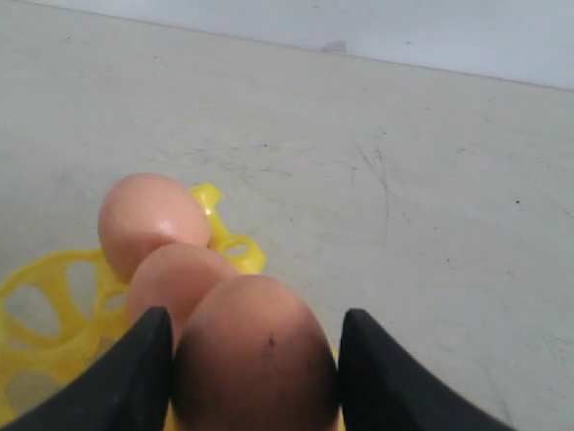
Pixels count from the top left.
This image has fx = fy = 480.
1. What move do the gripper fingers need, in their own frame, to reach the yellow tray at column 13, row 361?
It needs 8.6cm to the left, 3.7cm down and 4.3cm forward.
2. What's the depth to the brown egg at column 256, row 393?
About 9.6cm from the camera.
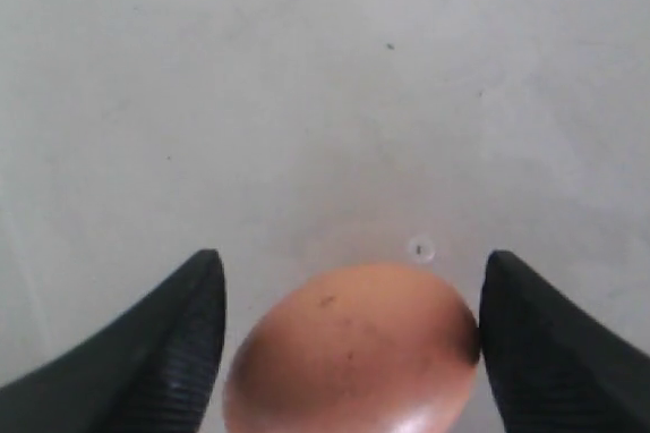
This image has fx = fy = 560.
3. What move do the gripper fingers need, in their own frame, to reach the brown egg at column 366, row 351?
It needs 0.2cm to the right, 0.0cm down and 1.9cm back.
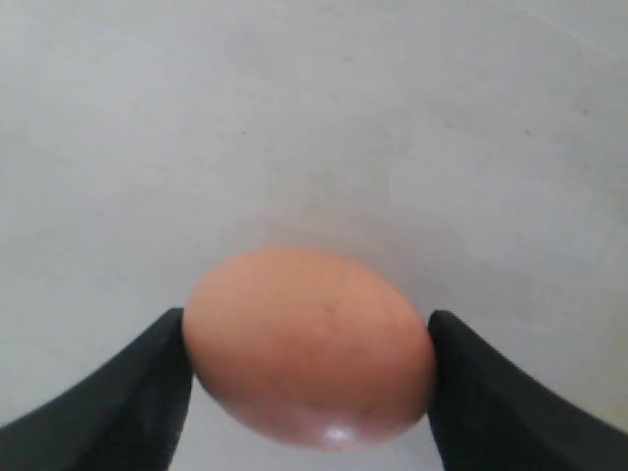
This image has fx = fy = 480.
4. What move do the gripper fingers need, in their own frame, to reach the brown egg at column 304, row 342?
It needs 0.1cm to the left, 1.7cm up and 2.4cm back.
